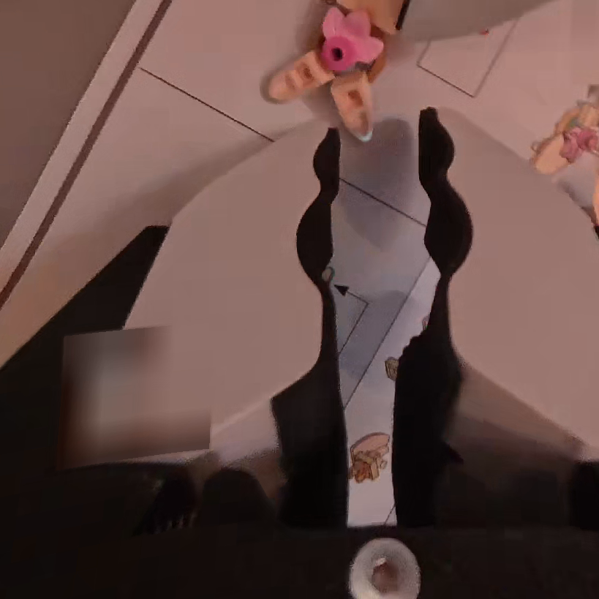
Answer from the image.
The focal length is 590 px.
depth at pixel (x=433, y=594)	5.4 cm
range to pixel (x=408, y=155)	14.6 cm
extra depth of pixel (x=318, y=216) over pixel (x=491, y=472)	2.5 cm
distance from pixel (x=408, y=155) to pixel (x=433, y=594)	11.2 cm
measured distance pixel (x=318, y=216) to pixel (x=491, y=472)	4.7 cm
